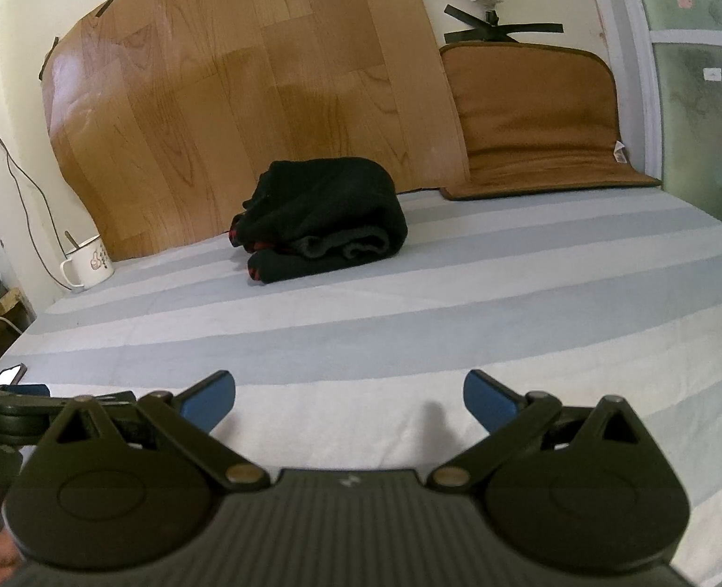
### Under 200 mm from the camera, the spot at (476, 180)? (yes/no)
no

### Depth estimate for the spot at (477, 28), please. I need it in mm.
In this image, the depth of the spot at (477, 28) is roughly 438 mm.

### In three-dimensional space, how far apart are the spot at (161, 409) and the spot at (476, 180)? I need it in mm.
From the spot at (161, 409) to the spot at (476, 180) it is 487 mm.

### How far away from the viewer does the spot at (463, 322) sit? I need it in mm.
From where the picture was taken, the spot at (463, 322) is about 237 mm away.

### Which has the lower depth value, the spot at (229, 512) or the spot at (325, 413)?
Of the two, the spot at (229, 512) and the spot at (325, 413), the one nearest the camera is the spot at (229, 512).

### How far back from the lens is the spot at (161, 409)? I need it in mm.
By my estimate, the spot at (161, 409) is 78 mm from the camera.

### Quick check: how far is the spot at (463, 322) from the spot at (229, 512)? I need it in mm.
The spot at (463, 322) and the spot at (229, 512) are 214 mm apart.

### If I'm looking through this camera, how far away is the spot at (334, 377)? I need it in mm.
The distance between the lens and the spot at (334, 377) is 215 mm.

